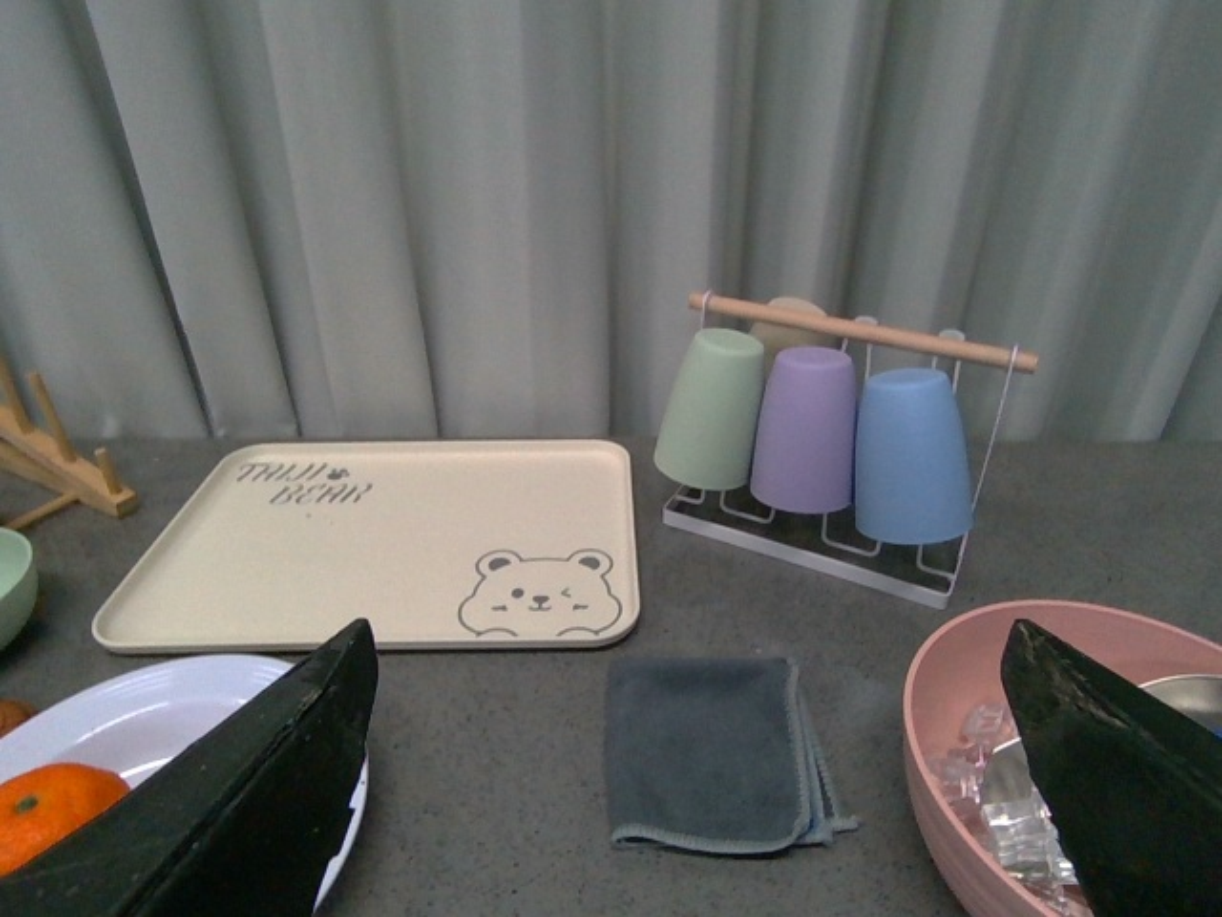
Find the true width of the grey cloth.
Answer: about 12.3 centimetres
Measure the pink bowl at (955, 747) to the plate at (134, 709), straight line.
Answer: about 45.9 centimetres
how far away is the grey cloth from the camera in this shot
Answer: about 43.2 centimetres
